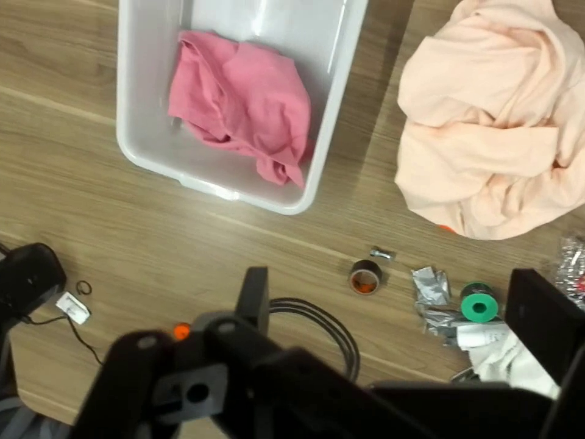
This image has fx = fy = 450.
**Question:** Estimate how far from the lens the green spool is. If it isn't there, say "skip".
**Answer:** 0.634m

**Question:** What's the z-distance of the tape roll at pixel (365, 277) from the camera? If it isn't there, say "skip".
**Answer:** 0.678m

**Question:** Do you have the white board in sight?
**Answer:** no

